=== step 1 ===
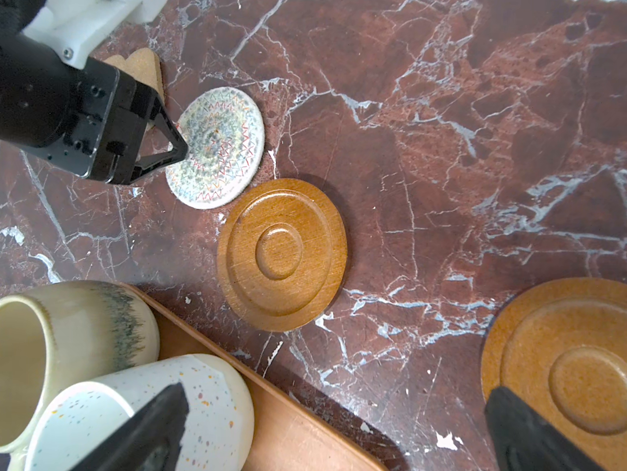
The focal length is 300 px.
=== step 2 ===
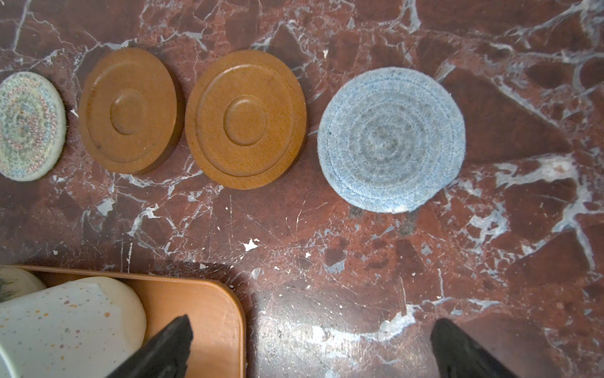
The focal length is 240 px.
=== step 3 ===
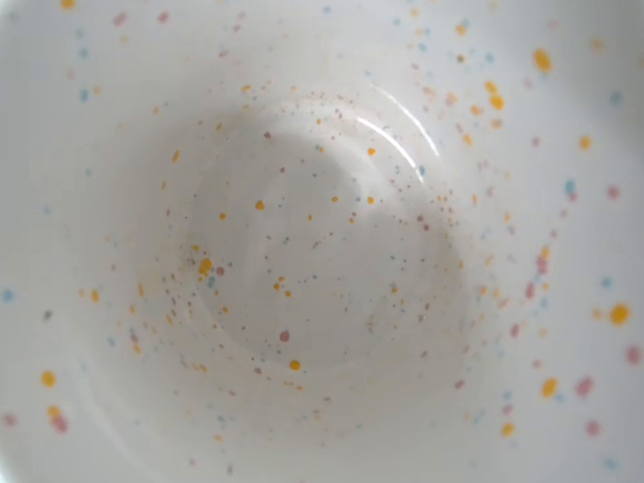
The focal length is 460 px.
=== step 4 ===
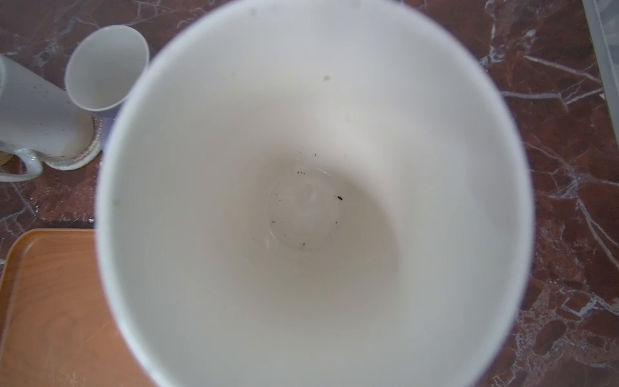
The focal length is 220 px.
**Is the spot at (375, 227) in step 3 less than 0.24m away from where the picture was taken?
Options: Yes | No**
Yes

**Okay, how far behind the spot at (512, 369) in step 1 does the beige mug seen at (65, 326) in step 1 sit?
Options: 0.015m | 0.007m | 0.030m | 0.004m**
0.030m

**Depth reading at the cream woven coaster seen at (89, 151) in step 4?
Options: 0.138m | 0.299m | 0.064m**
0.299m

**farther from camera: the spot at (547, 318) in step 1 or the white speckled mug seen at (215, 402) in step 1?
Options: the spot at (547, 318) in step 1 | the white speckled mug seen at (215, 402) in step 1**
the white speckled mug seen at (215, 402) in step 1

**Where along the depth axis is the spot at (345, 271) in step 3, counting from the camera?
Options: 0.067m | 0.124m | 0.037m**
0.124m

